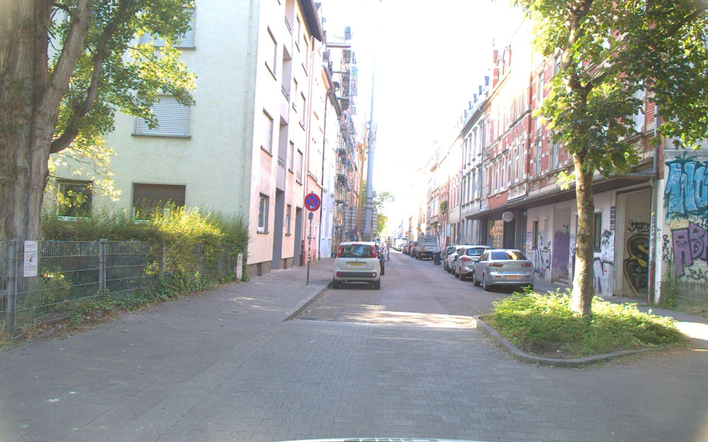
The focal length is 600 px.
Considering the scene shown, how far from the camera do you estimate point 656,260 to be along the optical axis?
16733 mm

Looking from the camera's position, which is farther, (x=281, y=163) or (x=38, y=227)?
(x=281, y=163)

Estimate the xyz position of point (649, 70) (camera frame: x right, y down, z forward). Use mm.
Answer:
(4571, -2216, 9386)

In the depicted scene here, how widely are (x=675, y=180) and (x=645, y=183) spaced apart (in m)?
1.25

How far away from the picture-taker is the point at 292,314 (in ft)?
38.9

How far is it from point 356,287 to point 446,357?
1276cm

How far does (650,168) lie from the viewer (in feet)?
57.2

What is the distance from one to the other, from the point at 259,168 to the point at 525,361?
13810mm

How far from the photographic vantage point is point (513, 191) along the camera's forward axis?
3552 centimetres

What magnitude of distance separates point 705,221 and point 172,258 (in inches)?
552

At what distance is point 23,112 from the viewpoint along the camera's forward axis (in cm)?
864

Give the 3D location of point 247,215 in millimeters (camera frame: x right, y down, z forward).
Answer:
(-3562, -69, 18924)

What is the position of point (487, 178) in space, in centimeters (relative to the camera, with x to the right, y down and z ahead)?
(975, -281, 4554)

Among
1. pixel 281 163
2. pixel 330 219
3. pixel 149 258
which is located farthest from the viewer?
pixel 330 219

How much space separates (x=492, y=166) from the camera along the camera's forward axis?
4316 cm

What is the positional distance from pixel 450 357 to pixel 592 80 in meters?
5.72

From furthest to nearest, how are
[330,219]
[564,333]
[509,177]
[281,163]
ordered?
1. [330,219]
2. [509,177]
3. [281,163]
4. [564,333]

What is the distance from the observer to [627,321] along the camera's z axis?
10.1 m

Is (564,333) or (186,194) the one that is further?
(186,194)

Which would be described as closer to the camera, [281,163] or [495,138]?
[281,163]

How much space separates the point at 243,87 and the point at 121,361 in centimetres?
1349

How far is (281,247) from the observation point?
25782 millimetres

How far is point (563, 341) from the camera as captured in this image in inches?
349
